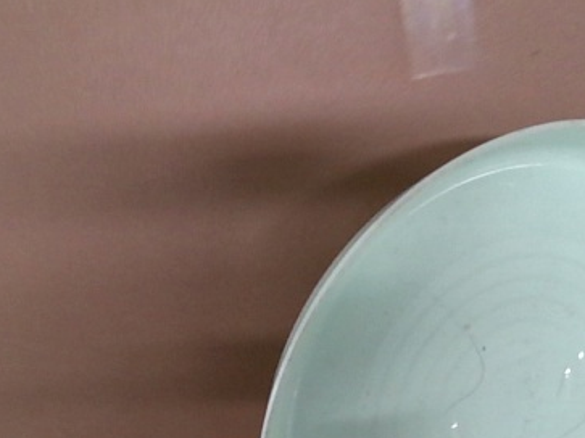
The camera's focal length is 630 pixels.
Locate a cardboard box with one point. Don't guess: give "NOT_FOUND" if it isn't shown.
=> NOT_FOUND
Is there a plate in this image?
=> yes
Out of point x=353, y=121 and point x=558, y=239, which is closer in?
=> point x=558, y=239
